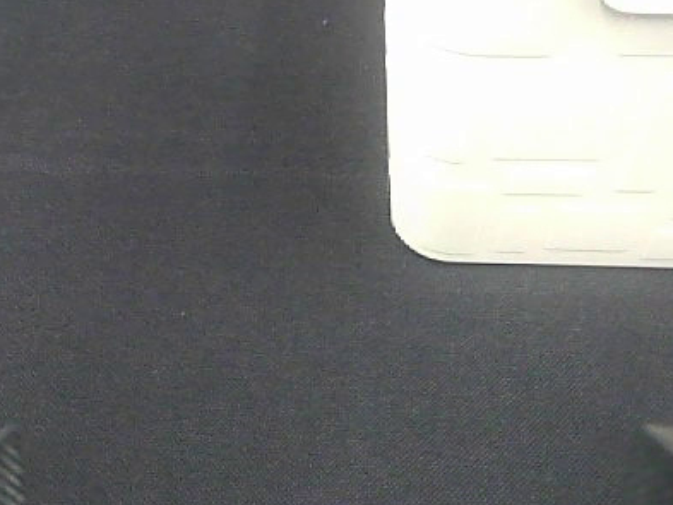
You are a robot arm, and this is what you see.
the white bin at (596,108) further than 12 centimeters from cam Yep
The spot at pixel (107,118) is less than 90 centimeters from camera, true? Yep
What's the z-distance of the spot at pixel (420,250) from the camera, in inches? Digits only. 14.2
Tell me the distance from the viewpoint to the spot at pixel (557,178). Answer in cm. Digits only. 30.4
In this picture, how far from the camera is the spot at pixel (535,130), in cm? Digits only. 28.2
